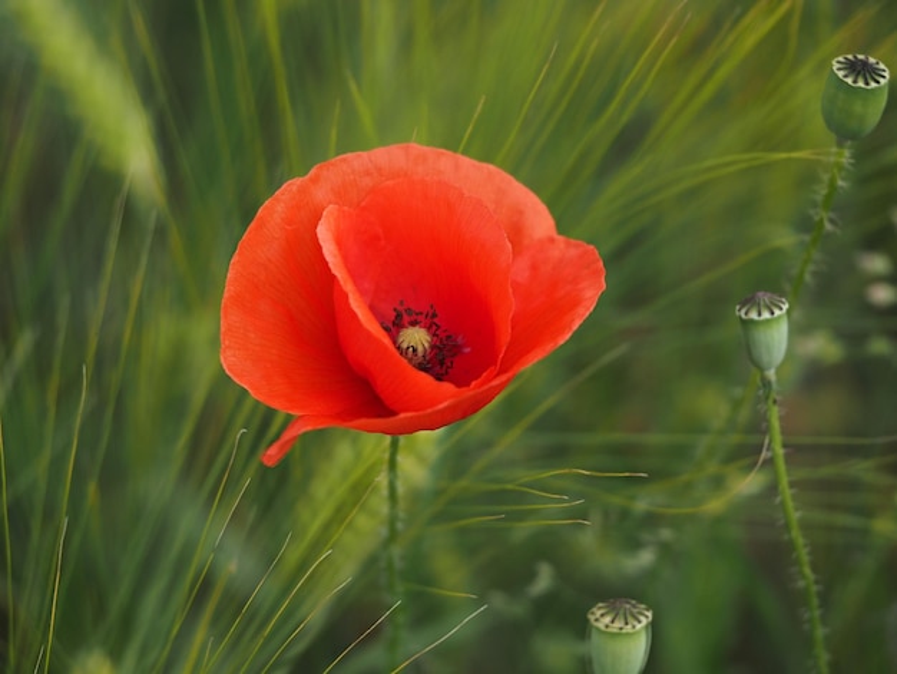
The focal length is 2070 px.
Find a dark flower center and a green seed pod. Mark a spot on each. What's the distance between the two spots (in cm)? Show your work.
Dark flower center: pixel (423, 340), depth ≈ 36.9 cm
Green seed pod: pixel (854, 96), depth ≈ 37.2 cm
Offset in the image plane ≈ 8.9 cm
Depth offset = 37.2 - 36.9 = 0.3 cm
Total distance = sqrt(offset in the image plane^2 + depth offset^2) = sqrt(8.9^2 + 0.3^2) = 8.9 cm
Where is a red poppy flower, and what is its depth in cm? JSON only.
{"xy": [399, 291], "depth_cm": 38.1}
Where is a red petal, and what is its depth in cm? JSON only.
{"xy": [301, 278], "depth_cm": 36.2}
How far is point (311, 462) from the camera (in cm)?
44.8
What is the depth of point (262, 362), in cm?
35.5
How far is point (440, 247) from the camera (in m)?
0.369
